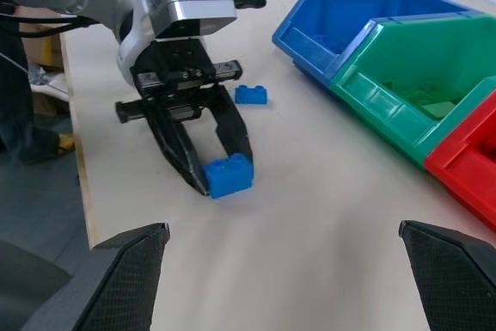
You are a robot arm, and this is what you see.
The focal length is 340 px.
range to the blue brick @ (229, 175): 9 inches.
